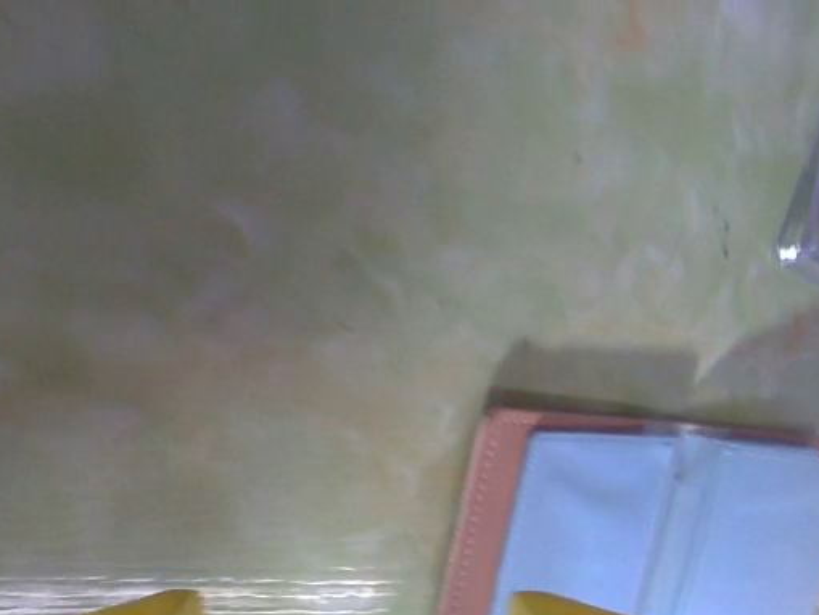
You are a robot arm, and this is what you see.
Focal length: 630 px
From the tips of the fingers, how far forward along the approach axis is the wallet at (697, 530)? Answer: Approximately 0.081 m.
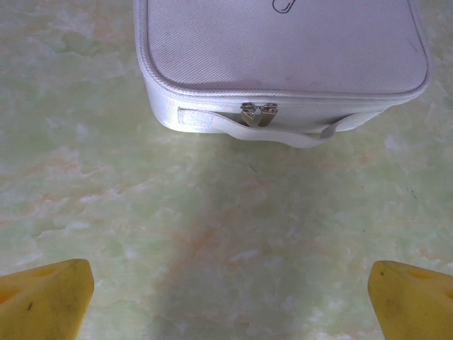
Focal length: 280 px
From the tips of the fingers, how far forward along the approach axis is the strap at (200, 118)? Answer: Approximately 0.169 m.
